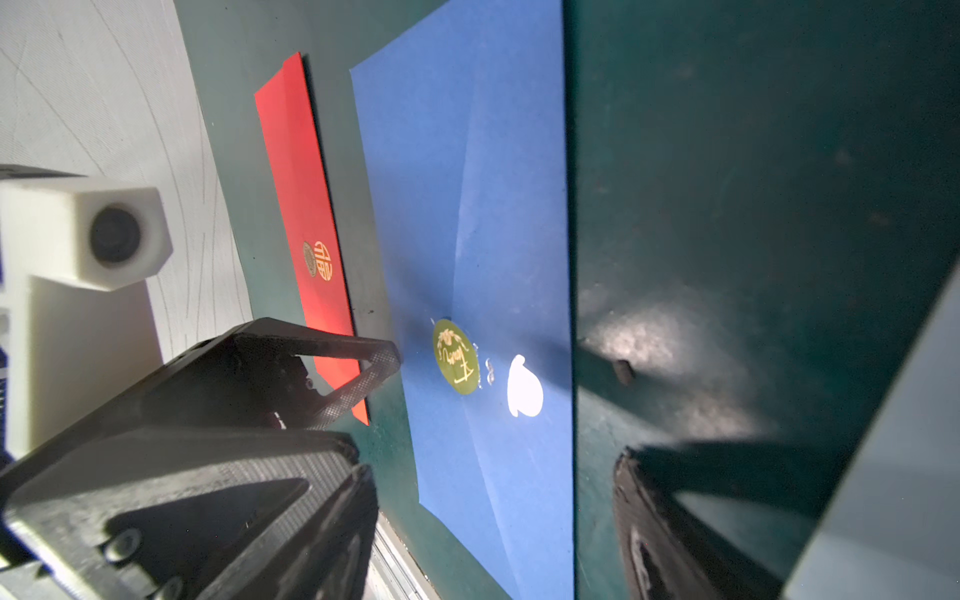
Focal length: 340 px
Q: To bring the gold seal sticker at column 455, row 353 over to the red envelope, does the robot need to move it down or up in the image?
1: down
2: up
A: 2
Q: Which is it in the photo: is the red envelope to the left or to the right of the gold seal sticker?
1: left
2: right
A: 1
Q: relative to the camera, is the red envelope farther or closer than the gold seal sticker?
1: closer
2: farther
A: 2
